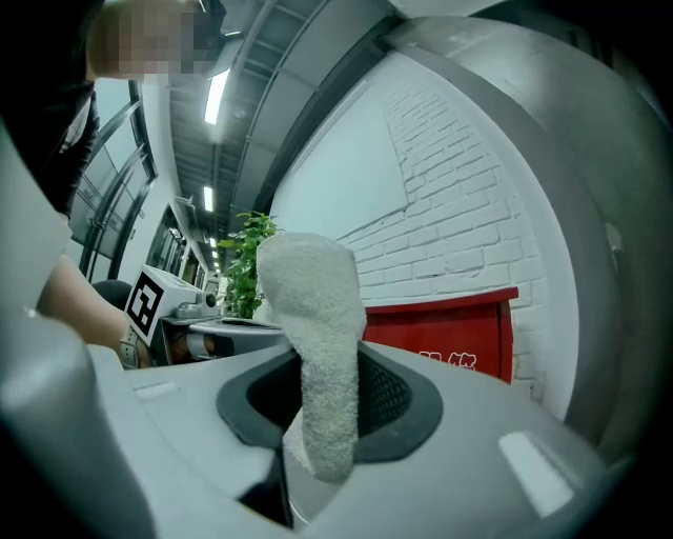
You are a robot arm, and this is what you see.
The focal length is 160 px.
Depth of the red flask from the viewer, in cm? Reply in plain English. I don't see the red flask anywhere in the frame.
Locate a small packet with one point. No small packet in view, so I can't say.
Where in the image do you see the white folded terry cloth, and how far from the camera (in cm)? (314, 338), 8.3 cm
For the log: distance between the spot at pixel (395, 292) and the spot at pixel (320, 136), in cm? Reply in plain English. That's roughly 208.3 cm.
